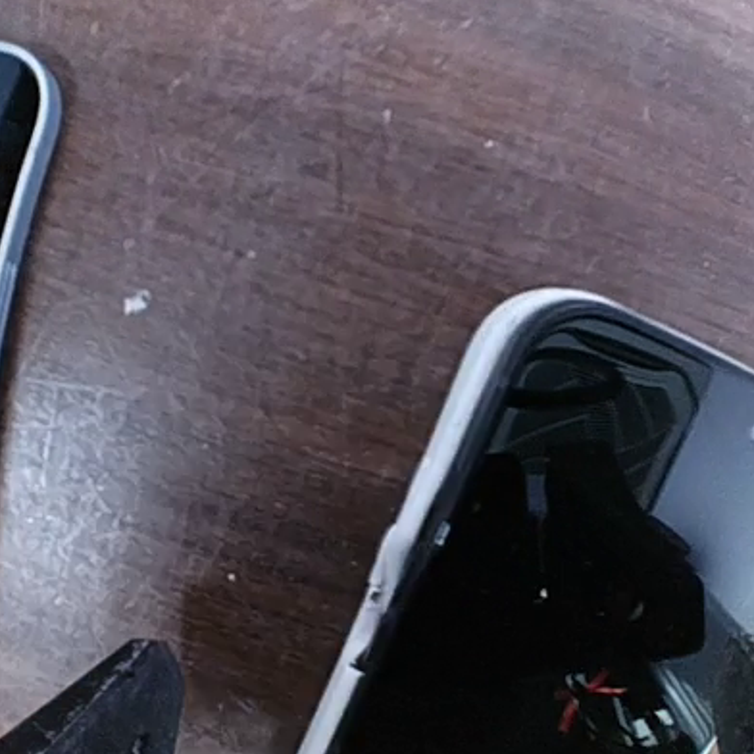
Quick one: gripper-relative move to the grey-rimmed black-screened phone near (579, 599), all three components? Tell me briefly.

Go 0.9 in right, 0.2 in up and 0.6 in forward.

